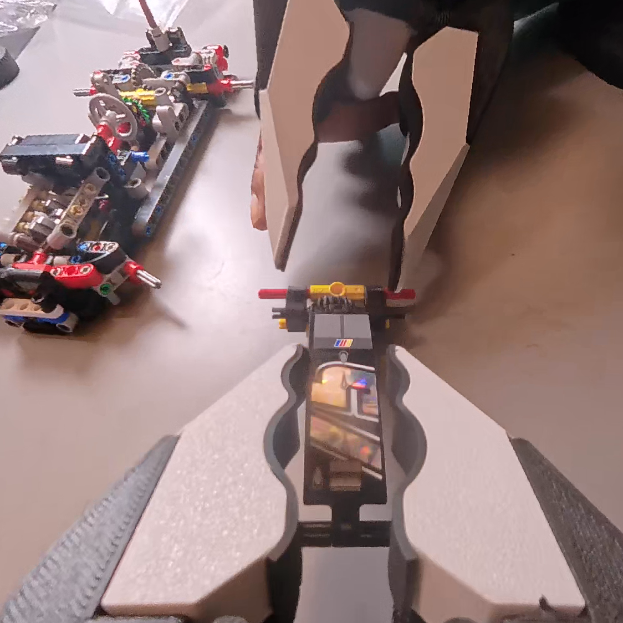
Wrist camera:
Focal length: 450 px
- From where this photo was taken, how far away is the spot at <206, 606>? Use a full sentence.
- Measured from the camera, the spot at <206, 606> is 2.3 in away.
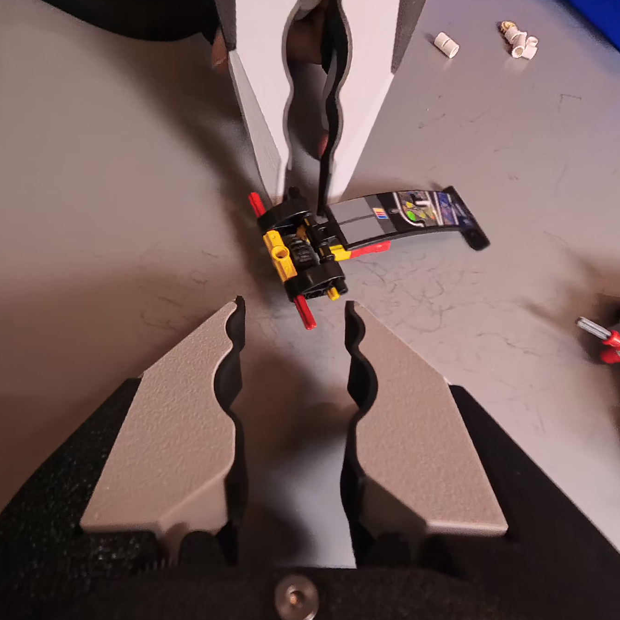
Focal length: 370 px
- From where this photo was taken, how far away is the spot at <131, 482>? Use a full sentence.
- Measured from the camera, the spot at <131, 482> is 2.6 in away.
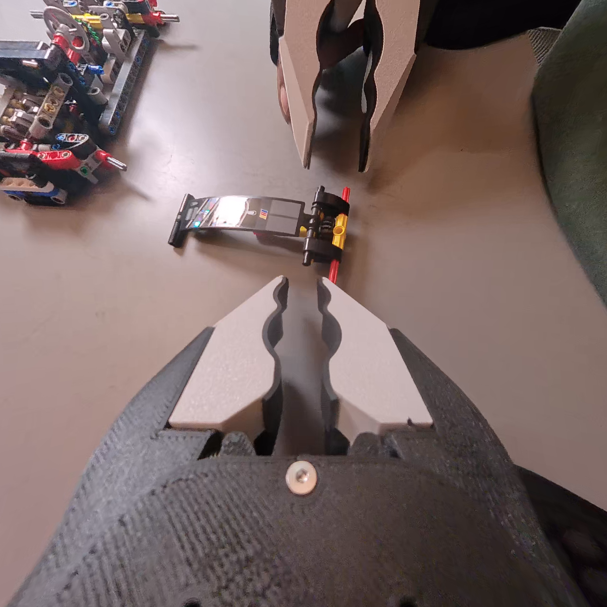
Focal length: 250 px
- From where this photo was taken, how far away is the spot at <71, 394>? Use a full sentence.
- Measured from the camera, the spot at <71, 394> is 6.0 in away.
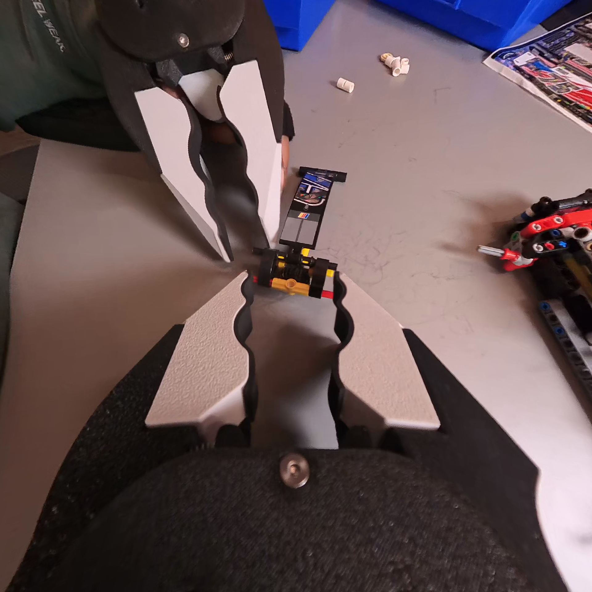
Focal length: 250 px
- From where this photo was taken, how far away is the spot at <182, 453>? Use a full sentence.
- Measured from the camera, the spot at <182, 453> is 2.2 in away.
